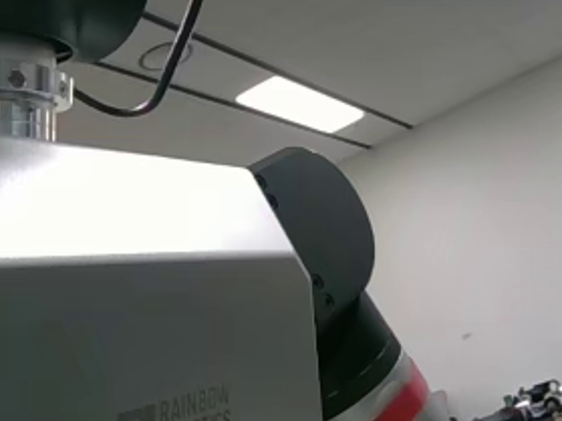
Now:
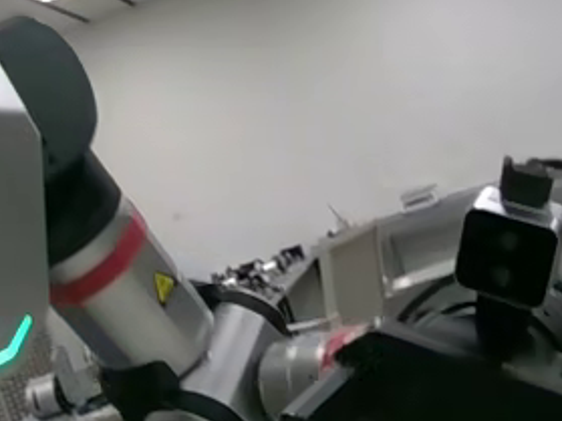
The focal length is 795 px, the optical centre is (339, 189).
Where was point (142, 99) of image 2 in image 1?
[424, 219]
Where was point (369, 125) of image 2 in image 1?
out of view
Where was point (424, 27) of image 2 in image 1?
out of view
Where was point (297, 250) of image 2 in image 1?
out of view
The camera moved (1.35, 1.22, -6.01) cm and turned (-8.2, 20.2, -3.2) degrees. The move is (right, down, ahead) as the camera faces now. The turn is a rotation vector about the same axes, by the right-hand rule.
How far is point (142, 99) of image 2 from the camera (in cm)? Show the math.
Same point in image 1: (424, 219)
Lens distortion: small
With the camera's turn undone = (424, 219) rotated by (8.2, -20.2, 3.2) degrees = (140, 100)
Parallax in x = 140 - 142 = -2 px, too small to triangulate
Depth ≈ 555.8 cm
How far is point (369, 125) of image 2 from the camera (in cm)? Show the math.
Same point in image 1: out of view, so can't triangulate
Depth ≈ 533.0 cm
